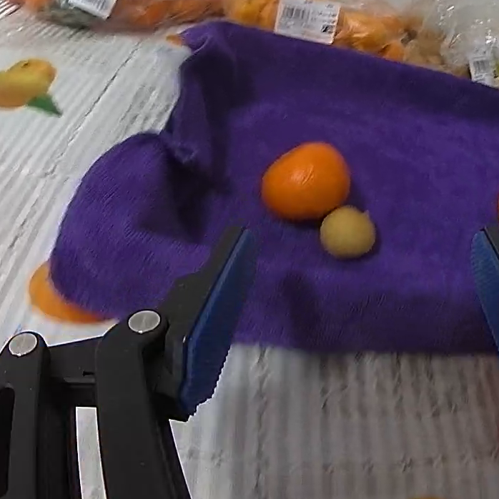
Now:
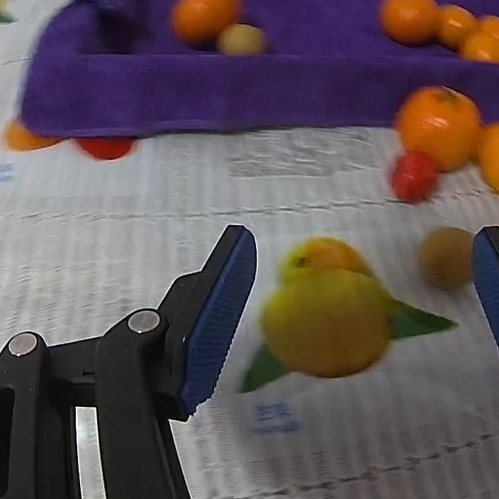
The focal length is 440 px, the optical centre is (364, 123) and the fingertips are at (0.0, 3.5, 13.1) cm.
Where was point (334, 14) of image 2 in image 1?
[445, 192]
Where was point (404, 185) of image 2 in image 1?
out of view
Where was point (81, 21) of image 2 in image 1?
[145, 172]
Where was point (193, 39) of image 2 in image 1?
[285, 216]
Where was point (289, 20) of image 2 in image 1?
[395, 195]
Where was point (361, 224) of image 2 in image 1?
[466, 479]
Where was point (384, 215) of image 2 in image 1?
[492, 468]
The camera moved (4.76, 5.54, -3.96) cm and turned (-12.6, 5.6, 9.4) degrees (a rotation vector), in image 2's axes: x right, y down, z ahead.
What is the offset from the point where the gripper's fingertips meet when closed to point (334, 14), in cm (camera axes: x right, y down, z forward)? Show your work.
Same point in image 1: (445, 192)
Lens distortion: small
Without the rotation = (445, 192) rotated by (12.6, -5.6, -9.4) degrees = (403, 84)
Shift in y = 84 - 14 = 70 px
Pixels from centre = 84 - 123 = -39 px
Depth = (focal length * move down - pixels from centre * move ahead) / shift = (440 * 5.54 - (-39) * (-3.96)) / 70 = (2437.6 - 154.44) / 70 = 2283.16 / 70 = 32.6 cm
Right of the camera = (x - centre x) * depth / focal length = (334 - 364) * 32.6 / 440 = -2.2 cm
Down from the camera = (y - centre y) * depth / focal length = (14 - 123) * 32.6 / 440 = -8.1 cm
Offset = (right, down, depth) - fingertips = (-2.2, -8.1, 32.6) - (0.0, 3.5, 13.1) = (-2.2, -11.6, 19.5) cm
Between the fingers? no
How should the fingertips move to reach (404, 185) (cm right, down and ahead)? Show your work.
Same point in image 1: out of view, so can't triangulate
Estimated depth ~ 20.2 cm
Right of the camera = (x - centre x) * depth / focal length = (404 - 364) * 20.2 / 440 = 1.8 cm
Down from the camera = (y - centre y) * depth / focal length = (185 - 123) * 20.2 / 440 = 2.8 cm
Offset = (right, down, depth) - fingertips = (1.8, 2.8, 20.2) - (0.0, 3.5, 13.1) = (1.8, -0.7, 7.1) cm
Between the fingers? no
